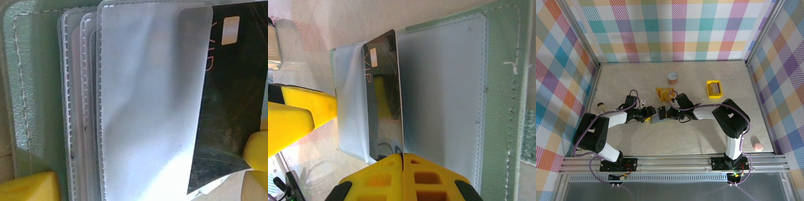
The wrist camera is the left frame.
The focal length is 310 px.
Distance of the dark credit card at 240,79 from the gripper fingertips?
0.063m
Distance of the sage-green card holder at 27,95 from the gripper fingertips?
0.045m
